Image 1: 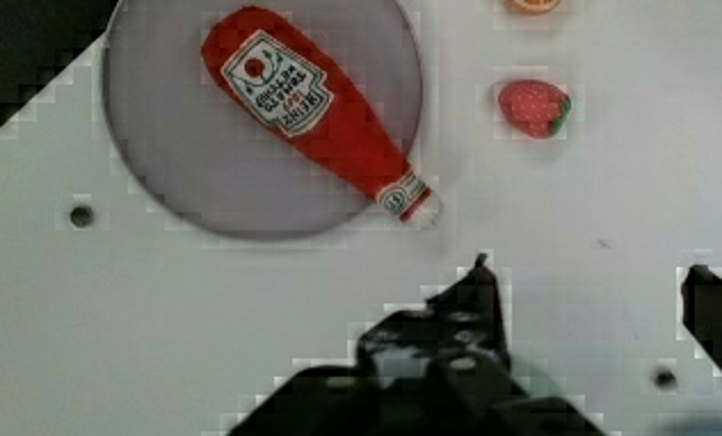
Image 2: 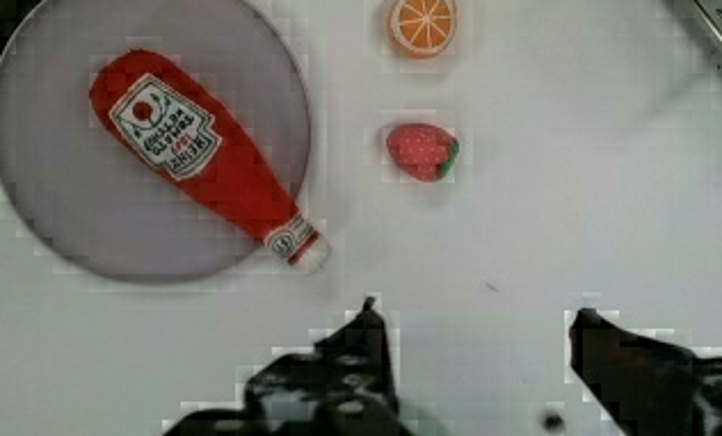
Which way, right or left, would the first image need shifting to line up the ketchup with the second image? Left
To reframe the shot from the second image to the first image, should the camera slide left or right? Left
